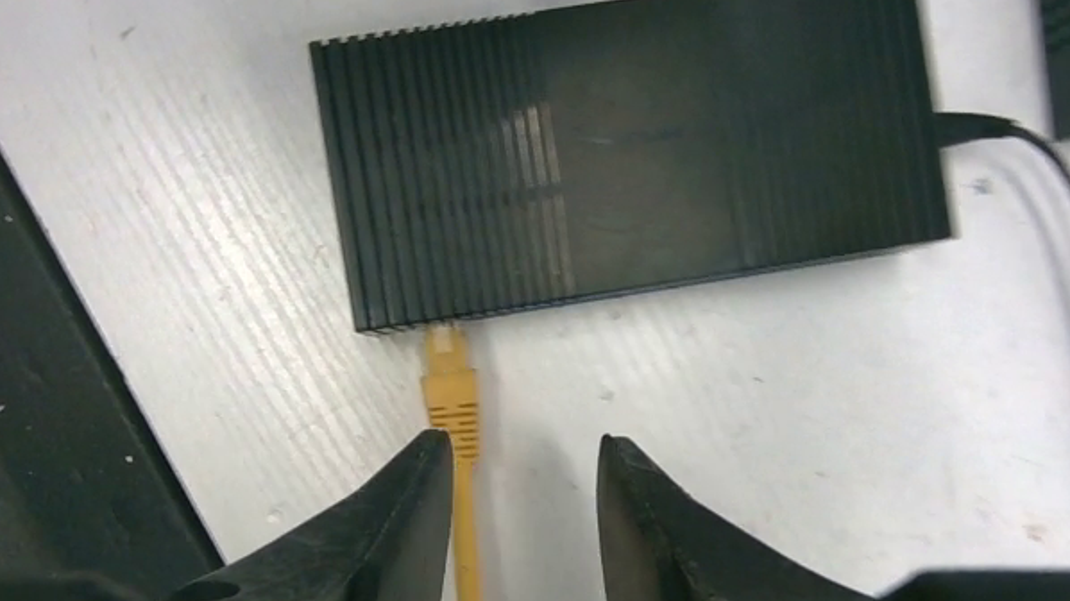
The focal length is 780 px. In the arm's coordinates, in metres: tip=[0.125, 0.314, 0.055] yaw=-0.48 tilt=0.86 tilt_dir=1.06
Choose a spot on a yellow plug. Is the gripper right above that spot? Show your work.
Yellow plug: pixel (451, 390)
Spot straight below the gripper: (519, 423)
Error right in the picture ≈ -0.016 m
Error up in the picture ≈ 0.010 m
Picture right, in the arm's axes = (cos(yaw), sin(yaw)) = (cos(-0.48), sin(-0.48)) = (0.887, -0.462)
Picture up, in the arm's axes = (-sin(yaw), cos(yaw)) = (0.462, 0.887)
Move = error right · picture right + error up · picture up = -0.016 · (0.887, -0.462) + 0.010 · (0.462, 0.887) = (-0.010, 0.016) m
Target = tip + move = (0.125, 0.314) + (-0.010, 0.016) = (0.115, 0.330) m
Distance to move = √((-0.010)² + 0.016²) = 0.019 m
Lined up (within 0.02 m)? 0.019 < 0.02, so yes
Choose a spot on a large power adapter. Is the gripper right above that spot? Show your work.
Large power adapter: pixel (603, 149)
Spot straight below the gripper: (519, 423)
Error right in the picture ≈ 0.019 m
Error up in the picture ≈ 0.064 m
Picture right, in the arm's axes = (cos(yaw), sin(yaw)) = (cos(-0.48), sin(-0.48)) = (0.887, -0.462)
Picture up, in the arm's axes = (-sin(yaw), cos(yaw)) = (0.462, 0.887)
Move = error right · picture right + error up · picture up = 0.019 · (0.887, -0.462) + 0.064 · (0.462, 0.887) = (0.046, 0.048) m
Target = tip + move = (0.125, 0.314) + (0.046, 0.048) = (0.171, 0.362) m
Distance to move = √(0.046² + 0.048²) = 0.066 m
Lined up (within 0.02 m)? 0.066 ≥ 0.02, so no
